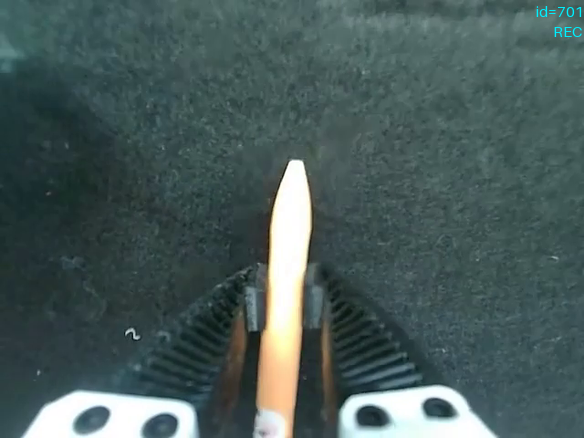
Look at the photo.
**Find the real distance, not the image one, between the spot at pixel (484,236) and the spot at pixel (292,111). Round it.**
8 centimetres.

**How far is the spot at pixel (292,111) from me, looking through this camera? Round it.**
13 centimetres.

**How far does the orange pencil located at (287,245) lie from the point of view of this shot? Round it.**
13 centimetres.

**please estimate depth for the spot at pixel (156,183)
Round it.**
14 centimetres.

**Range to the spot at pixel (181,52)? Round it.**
13 centimetres.

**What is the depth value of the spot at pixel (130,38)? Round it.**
13 centimetres.

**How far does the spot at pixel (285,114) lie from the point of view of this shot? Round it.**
13 centimetres.

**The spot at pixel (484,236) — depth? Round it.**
14 centimetres.

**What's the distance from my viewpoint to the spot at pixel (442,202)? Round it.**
14 centimetres.

